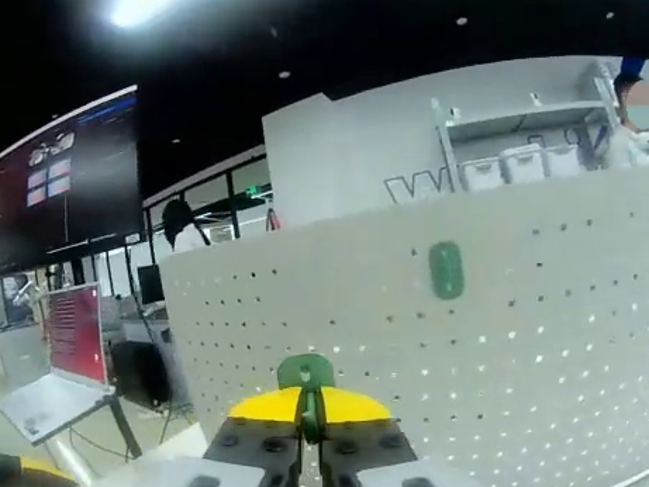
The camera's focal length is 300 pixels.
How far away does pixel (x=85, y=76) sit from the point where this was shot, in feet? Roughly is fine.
5
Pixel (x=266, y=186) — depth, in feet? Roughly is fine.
13
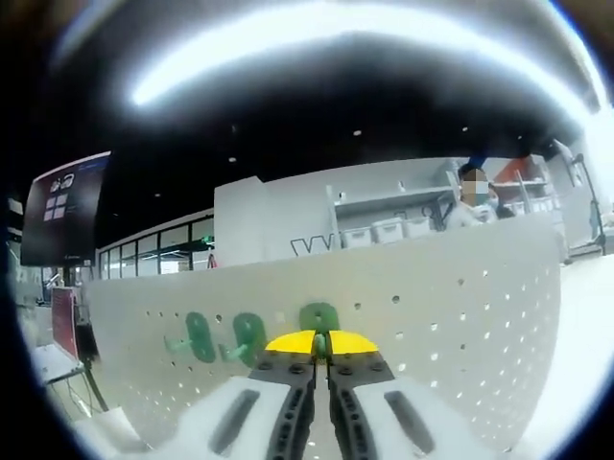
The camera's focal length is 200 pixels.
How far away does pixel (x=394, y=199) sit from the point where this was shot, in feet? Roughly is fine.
7
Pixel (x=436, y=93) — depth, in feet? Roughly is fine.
5
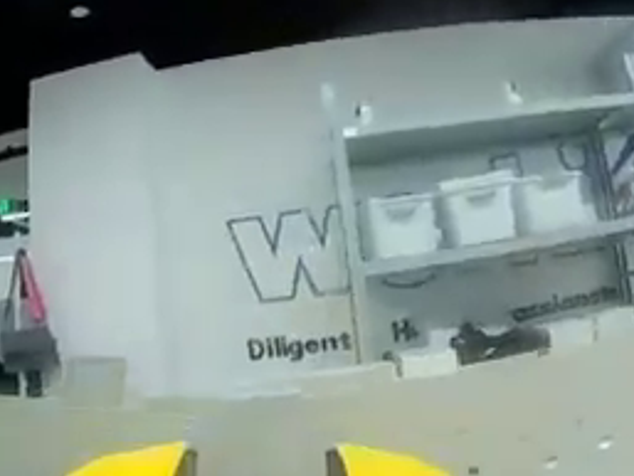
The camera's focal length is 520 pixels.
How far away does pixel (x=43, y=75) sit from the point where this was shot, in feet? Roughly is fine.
9
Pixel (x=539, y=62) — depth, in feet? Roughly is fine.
9
